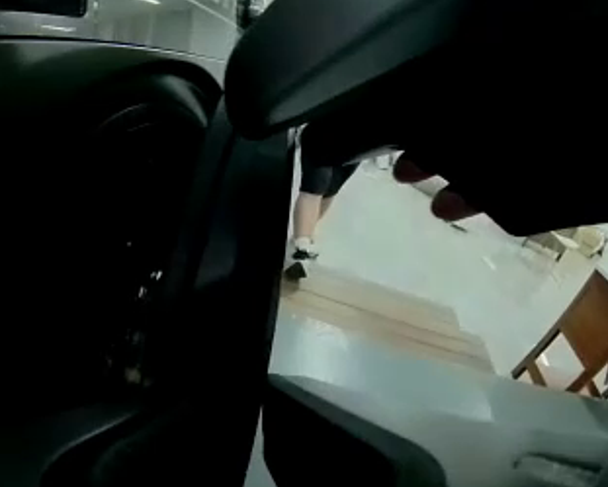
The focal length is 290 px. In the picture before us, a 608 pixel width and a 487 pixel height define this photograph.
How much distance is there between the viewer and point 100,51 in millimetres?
111

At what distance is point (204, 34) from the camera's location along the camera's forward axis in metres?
0.209

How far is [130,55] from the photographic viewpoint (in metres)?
0.133

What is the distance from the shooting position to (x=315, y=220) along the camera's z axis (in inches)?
58.49

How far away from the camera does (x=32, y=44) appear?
0.073 metres

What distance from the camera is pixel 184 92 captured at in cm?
20.9

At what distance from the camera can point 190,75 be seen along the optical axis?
0.209 metres

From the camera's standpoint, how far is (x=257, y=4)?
0.957 ft

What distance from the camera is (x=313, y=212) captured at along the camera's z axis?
4.822 feet
